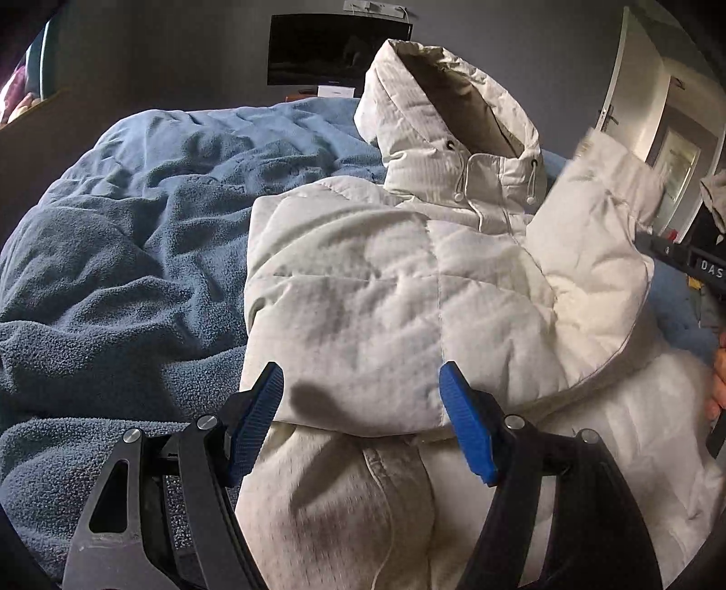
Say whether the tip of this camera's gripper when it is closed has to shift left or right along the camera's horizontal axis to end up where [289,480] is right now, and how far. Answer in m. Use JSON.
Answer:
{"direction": "left", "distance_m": 0.031}

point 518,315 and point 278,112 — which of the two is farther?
point 278,112

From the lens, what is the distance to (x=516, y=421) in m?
0.07

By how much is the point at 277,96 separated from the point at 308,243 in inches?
61.49

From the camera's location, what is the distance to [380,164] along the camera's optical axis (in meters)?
0.40

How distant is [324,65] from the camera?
3.472 ft

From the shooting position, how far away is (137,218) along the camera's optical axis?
9.06 inches

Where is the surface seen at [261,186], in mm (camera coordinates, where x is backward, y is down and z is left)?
(-312, -138, 126)

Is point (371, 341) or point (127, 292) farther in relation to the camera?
point (127, 292)

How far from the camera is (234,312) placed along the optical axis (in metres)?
0.20

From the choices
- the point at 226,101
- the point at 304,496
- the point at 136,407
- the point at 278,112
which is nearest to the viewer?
the point at 304,496

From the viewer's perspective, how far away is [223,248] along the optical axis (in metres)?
0.25

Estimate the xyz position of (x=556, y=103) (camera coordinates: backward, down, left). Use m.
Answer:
(-1.114, -1.228, -1.235)

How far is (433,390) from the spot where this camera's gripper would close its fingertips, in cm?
3.7

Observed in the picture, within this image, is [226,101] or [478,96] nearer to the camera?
[478,96]

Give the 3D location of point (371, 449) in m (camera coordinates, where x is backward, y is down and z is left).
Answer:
(-0.126, 0.077, -0.005)

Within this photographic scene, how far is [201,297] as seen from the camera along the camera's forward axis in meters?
0.20

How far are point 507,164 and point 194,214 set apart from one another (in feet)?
1.27

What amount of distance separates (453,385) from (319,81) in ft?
5.17

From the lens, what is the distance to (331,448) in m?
0.12

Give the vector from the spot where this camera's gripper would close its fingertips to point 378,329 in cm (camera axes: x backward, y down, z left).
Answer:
(-1.8, -1.8, -0.9)

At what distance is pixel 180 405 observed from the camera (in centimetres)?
13.7

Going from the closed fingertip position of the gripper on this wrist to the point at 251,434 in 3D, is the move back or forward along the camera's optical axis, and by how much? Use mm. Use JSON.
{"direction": "back", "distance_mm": 54}

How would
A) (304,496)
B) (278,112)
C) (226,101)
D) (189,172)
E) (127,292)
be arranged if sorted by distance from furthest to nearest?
1. (226,101)
2. (278,112)
3. (189,172)
4. (127,292)
5. (304,496)

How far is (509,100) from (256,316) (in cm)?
43.1

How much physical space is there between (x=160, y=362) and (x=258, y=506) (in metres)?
0.12

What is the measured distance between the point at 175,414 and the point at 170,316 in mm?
79
